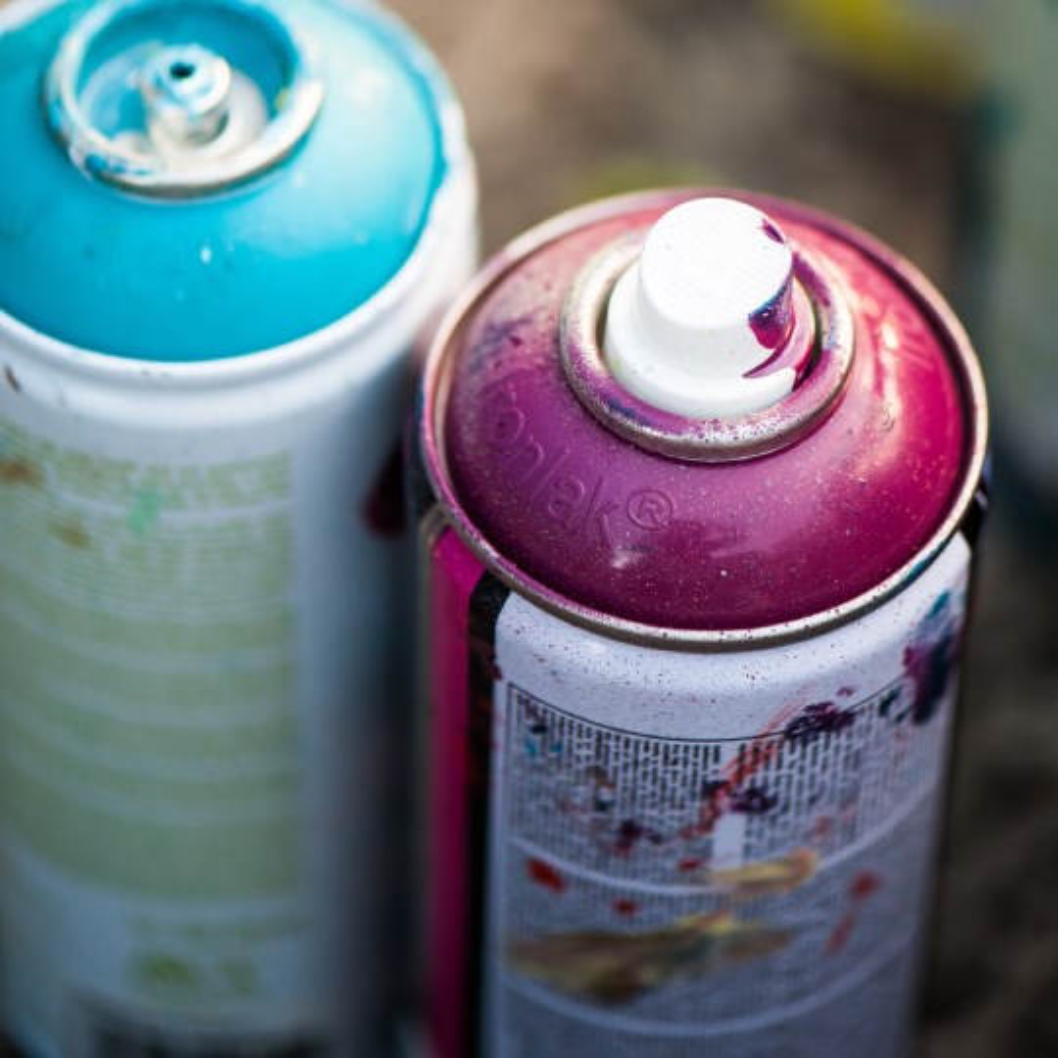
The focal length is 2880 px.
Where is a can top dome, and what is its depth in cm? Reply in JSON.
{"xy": [706, 479], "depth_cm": 32.1}
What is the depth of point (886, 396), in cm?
32.8
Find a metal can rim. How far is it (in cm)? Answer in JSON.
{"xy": [663, 633], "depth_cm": 31.9}
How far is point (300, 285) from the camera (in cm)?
33.8
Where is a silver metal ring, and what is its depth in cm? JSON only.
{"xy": [686, 430], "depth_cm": 32.1}
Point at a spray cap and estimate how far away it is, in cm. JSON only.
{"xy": [706, 314], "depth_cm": 31.8}
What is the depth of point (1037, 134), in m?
0.469
